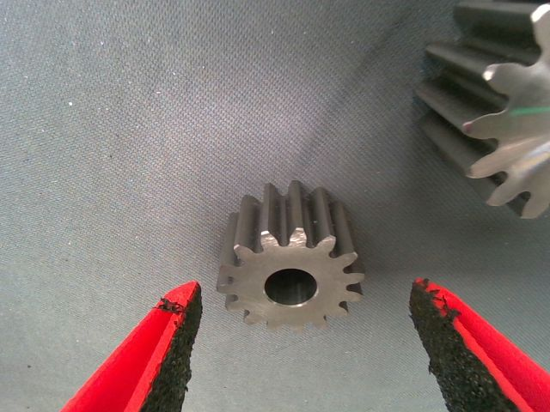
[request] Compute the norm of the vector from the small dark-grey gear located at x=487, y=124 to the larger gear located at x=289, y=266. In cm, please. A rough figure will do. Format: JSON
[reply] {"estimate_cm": 5}
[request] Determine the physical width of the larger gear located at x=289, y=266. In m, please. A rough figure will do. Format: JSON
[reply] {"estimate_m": 0.04}
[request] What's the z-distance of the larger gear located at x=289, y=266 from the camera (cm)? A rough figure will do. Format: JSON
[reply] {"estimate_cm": 9}
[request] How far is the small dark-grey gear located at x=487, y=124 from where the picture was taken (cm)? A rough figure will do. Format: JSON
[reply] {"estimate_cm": 6}
